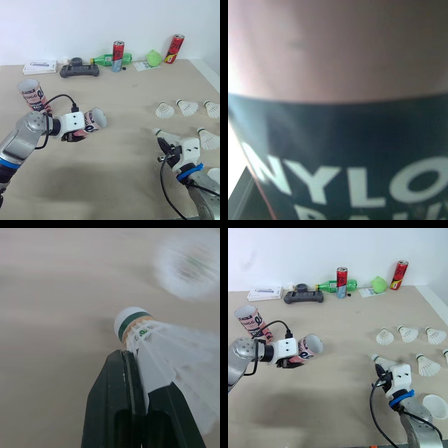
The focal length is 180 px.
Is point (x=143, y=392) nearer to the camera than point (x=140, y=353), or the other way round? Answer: Depth-wise, of point (x=140, y=353) and point (x=143, y=392), the nearer is point (x=143, y=392).
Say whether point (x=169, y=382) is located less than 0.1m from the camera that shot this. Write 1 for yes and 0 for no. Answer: 1
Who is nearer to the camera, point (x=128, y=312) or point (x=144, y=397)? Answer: Comparing point (x=128, y=312) with point (x=144, y=397), the nearer to the camera is point (x=144, y=397).
